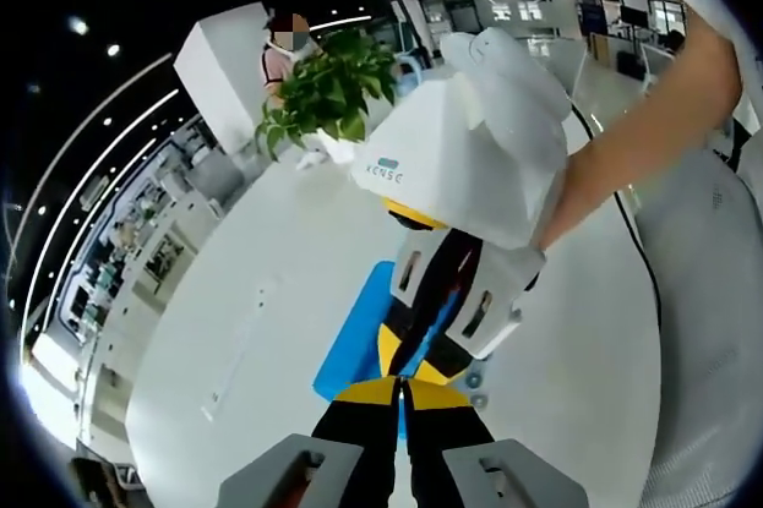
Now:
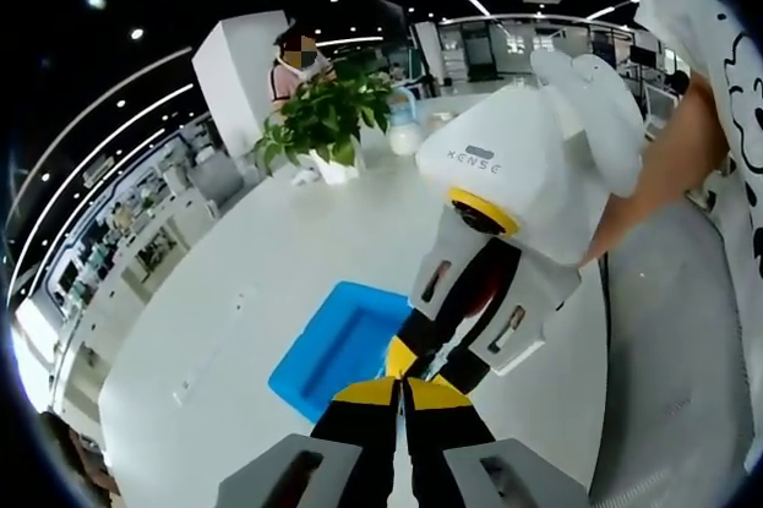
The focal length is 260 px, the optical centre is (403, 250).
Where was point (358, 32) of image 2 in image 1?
[339, 14]
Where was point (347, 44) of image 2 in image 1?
[330, 28]
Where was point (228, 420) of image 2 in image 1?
[268, 431]
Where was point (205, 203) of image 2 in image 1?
[207, 204]
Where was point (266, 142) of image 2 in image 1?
[266, 127]
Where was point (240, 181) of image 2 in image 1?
[240, 177]
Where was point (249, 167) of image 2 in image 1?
[247, 160]
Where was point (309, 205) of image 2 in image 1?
[320, 187]
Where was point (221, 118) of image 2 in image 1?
[212, 117]
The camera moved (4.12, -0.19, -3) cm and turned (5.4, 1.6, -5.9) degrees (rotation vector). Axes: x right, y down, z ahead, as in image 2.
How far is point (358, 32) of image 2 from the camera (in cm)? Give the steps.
Same point in image 1: (339, 14)
Lens distortion: too large to triangulate
Depth by eye ≈ 402.4 cm
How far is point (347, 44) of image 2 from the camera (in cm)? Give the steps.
Same point in image 1: (330, 28)
Lens distortion: too large to triangulate
Depth by eye ≈ 416.9 cm
